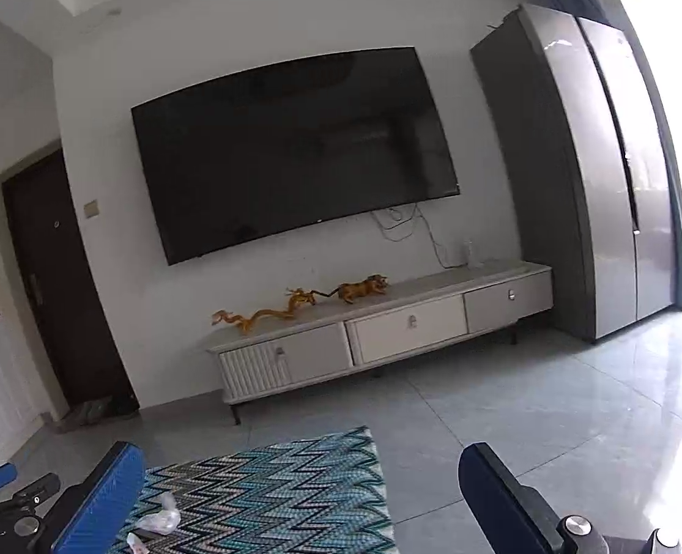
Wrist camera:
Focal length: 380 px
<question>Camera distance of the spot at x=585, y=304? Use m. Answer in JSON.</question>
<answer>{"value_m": 1.636}</answer>
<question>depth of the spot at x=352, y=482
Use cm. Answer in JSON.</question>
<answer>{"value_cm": 47.1}</answer>
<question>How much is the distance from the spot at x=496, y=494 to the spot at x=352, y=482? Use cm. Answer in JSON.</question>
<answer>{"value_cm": 44.9}</answer>
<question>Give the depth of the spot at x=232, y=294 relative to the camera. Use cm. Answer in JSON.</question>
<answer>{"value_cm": 185.2}</answer>
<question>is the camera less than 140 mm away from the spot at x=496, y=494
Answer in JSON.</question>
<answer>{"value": true}</answer>
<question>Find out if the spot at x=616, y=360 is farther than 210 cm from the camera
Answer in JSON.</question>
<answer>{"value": false}</answer>
